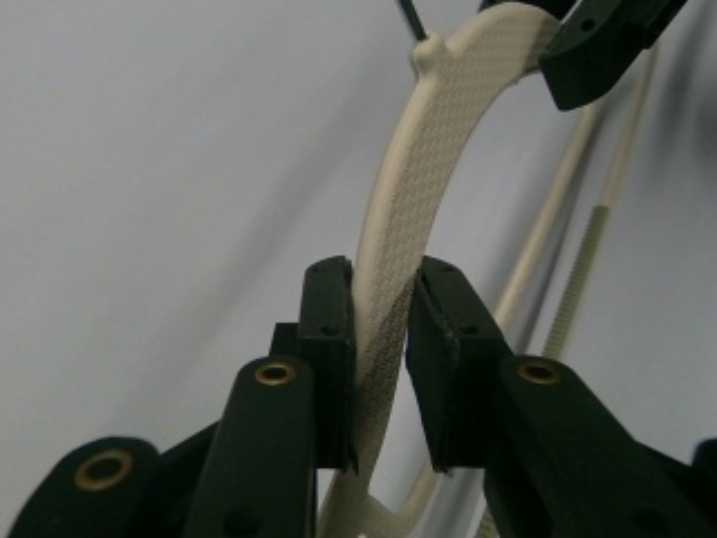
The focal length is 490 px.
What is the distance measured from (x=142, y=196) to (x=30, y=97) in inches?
4.55

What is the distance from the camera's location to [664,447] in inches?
7.05

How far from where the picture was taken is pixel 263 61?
0.958ft

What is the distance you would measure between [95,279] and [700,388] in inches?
9.91

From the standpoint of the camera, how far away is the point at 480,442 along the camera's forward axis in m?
0.082

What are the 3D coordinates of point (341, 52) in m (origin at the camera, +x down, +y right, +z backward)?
(-0.133, -0.011, -0.297)

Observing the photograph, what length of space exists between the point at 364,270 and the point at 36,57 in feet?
1.045

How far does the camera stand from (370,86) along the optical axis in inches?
11.05

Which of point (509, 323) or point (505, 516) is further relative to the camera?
point (509, 323)

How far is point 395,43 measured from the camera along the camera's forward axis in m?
0.302

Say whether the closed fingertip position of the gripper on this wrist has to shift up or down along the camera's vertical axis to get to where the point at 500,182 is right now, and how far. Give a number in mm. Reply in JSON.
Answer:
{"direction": "up", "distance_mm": 49}

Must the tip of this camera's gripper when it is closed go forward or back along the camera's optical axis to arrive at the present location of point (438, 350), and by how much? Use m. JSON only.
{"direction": "back", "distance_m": 0.028}

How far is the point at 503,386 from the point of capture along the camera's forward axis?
7.2cm

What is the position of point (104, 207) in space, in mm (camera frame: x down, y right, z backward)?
(-31, -126, -232)

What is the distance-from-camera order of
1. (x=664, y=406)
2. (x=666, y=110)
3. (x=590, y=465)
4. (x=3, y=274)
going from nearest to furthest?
(x=590, y=465) < (x=664, y=406) < (x=3, y=274) < (x=666, y=110)

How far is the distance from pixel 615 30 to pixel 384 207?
0.060 metres

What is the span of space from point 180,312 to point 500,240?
0.146m

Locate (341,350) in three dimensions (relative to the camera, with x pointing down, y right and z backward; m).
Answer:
(0.013, -0.003, -0.077)

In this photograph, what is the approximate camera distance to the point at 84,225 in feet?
0.740

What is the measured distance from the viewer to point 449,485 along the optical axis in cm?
17.1

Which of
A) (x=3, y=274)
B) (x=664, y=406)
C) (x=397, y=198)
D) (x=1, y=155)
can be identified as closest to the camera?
(x=397, y=198)

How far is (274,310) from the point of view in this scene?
20.5cm

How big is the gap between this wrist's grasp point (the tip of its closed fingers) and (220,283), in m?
0.117

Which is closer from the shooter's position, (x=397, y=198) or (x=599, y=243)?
(x=397, y=198)

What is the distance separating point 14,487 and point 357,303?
0.161 meters

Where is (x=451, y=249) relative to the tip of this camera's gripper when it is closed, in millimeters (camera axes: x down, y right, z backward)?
(-15, 38, -109)

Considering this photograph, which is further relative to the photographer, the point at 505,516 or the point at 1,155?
the point at 1,155
